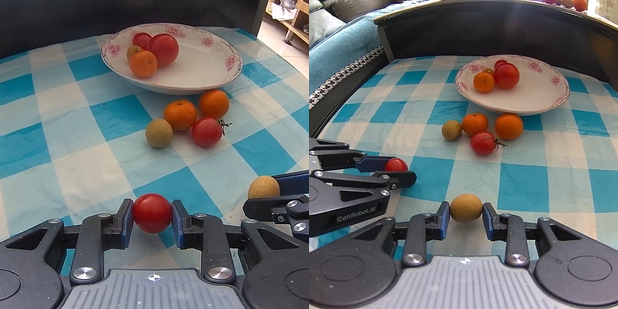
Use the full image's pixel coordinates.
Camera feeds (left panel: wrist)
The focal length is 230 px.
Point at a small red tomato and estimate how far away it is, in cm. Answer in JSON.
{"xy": [152, 213], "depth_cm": 13.5}
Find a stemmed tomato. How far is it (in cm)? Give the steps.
Pixel: (206, 131)
Edges: (191, 128), (221, 136)
Size in pixels = √((221 − 191)² + (136 − 128)²) = 31 px
Physical size ≈ 3.0 cm
Depth = focal length × physical size / size in pixels = 230 × 3.0 / 31 = 22.3 cm
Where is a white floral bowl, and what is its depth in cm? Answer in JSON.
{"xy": [216, 68], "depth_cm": 28.9}
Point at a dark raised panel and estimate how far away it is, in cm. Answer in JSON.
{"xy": [93, 0], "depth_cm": 28.7}
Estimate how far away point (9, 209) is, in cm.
15.9
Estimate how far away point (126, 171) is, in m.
0.196
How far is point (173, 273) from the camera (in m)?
0.063
